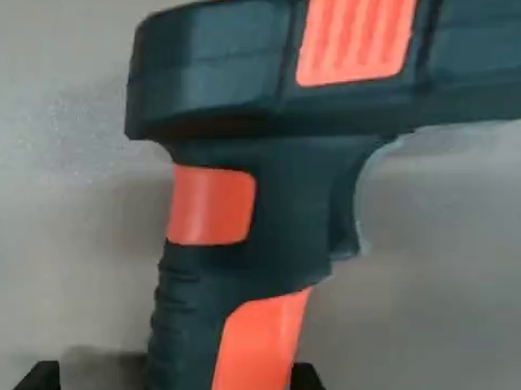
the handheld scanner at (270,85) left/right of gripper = Right.
